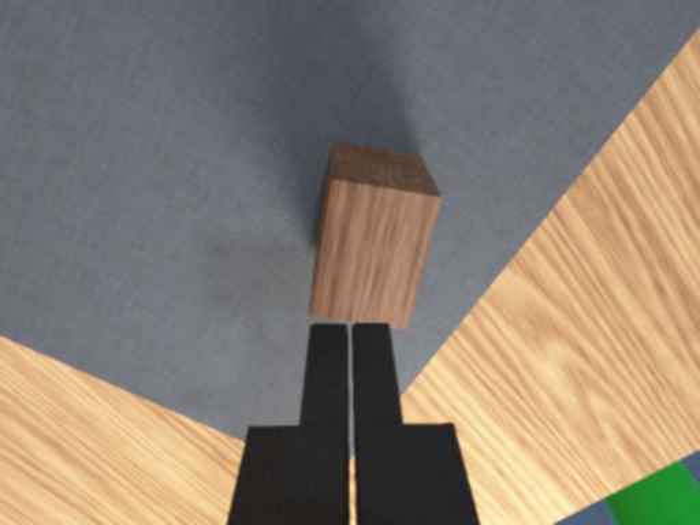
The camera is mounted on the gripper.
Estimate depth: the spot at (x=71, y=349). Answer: 13.1 inches from the camera.
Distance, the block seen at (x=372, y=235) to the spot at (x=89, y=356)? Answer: Just about 8.3 inches.
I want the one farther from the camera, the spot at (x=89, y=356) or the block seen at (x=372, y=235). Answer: It would be the spot at (x=89, y=356).
